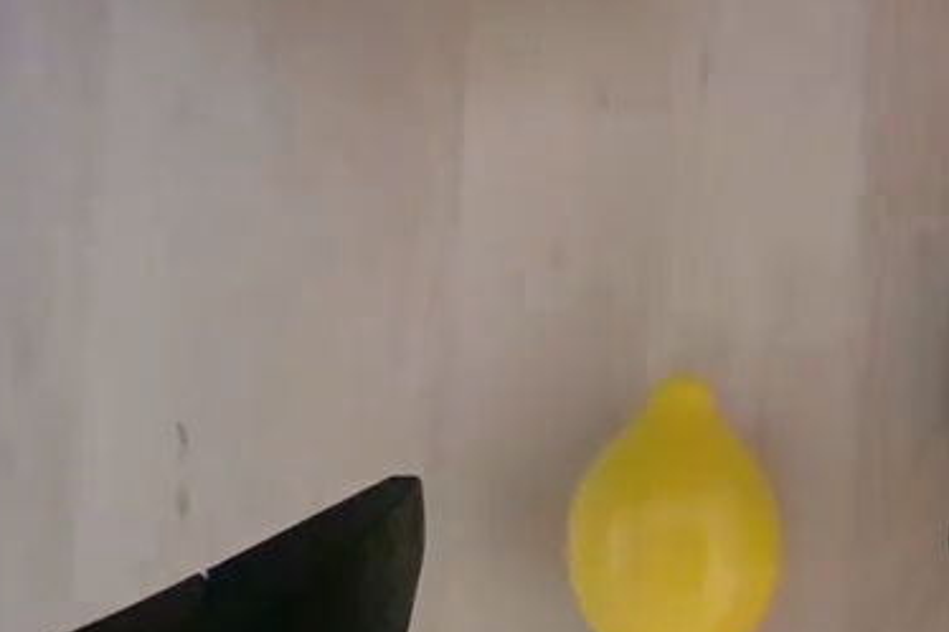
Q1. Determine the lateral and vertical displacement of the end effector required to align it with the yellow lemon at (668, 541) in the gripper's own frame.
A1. 4 millimetres right, 27 millimetres down

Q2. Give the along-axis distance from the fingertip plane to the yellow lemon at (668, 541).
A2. roughly 38 millimetres

